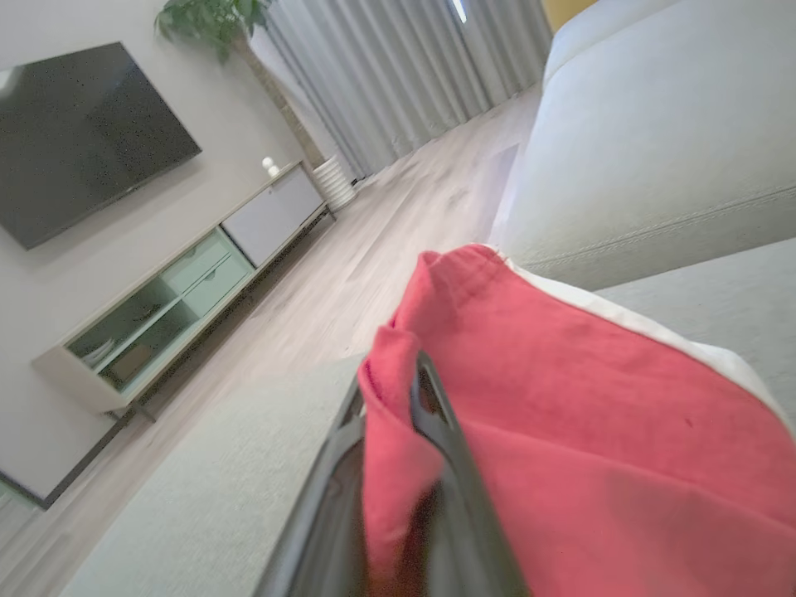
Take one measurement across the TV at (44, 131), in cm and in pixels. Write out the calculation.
True size ≈ 74.1 cm
Edge pixels: (8, 68), (91, 213)
Apparent size = √((91 − 8)² + (213 − 68)²) = 167 px
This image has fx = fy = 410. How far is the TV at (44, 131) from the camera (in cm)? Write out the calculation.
Distance = focal length × true size ÷ apparent size = 410 × 74.1 ÷ 167 = 181.9 cm
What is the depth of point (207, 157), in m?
2.666
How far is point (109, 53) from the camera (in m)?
2.200
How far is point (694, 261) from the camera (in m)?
0.394
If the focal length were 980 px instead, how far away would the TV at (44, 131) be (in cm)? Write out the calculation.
Distance = focal length × true size ÷ apparent size = 980 × 74.1 ÷ 167 = 434.8 cm
